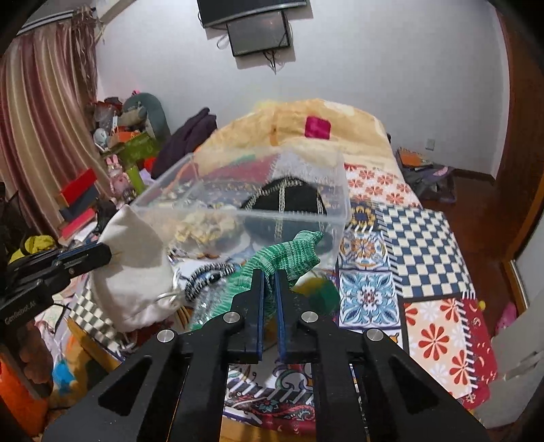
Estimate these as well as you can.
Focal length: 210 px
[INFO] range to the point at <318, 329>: 69 mm
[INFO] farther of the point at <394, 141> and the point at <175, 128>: the point at <175, 128>
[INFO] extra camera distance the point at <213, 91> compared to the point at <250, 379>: 1196 mm
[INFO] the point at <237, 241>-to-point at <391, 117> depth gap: 937 mm
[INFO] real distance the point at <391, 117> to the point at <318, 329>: 1619 mm
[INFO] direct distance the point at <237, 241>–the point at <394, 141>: 1586 mm
